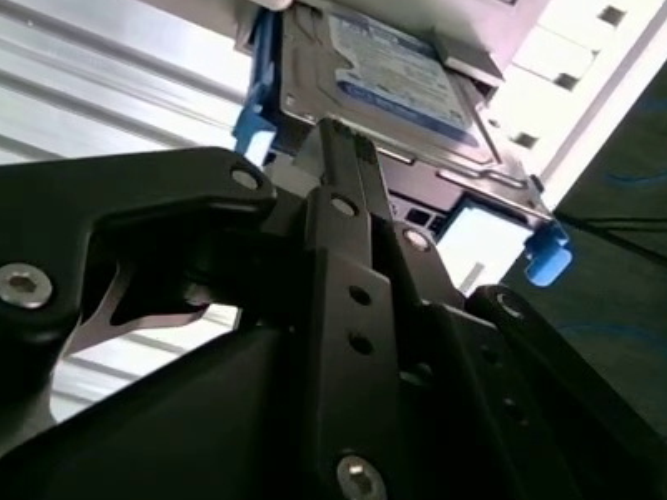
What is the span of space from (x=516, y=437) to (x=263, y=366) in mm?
32

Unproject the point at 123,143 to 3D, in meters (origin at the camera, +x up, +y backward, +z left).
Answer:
(0.061, -0.370, 0.121)

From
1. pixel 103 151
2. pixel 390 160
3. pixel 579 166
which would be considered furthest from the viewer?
pixel 579 166

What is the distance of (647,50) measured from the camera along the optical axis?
354mm

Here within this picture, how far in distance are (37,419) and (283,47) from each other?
18.7 cm

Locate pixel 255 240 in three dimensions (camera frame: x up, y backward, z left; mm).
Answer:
(2, -115, 14)

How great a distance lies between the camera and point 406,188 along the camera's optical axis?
0.709ft

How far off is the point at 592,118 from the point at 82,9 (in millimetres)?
286

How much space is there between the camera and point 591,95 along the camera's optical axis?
0.369 m

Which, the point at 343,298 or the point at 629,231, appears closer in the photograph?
the point at 343,298

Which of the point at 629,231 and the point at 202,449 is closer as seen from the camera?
the point at 202,449

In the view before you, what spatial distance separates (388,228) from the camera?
0.429ft

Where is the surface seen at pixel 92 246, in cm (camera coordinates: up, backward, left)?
(0.0, -8.8, 3.3)

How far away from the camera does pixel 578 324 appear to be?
5.219ft

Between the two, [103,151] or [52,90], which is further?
[103,151]

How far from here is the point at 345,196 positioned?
13.0 centimetres

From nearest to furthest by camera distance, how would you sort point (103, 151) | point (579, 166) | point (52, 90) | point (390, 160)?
point (390, 160) < point (52, 90) < point (103, 151) < point (579, 166)

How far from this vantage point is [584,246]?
144.9 centimetres

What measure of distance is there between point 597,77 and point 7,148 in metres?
0.336

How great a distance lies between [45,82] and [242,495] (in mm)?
335

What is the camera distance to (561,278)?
1.504m

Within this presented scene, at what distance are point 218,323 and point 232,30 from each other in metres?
0.210

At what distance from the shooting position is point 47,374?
0.075 metres
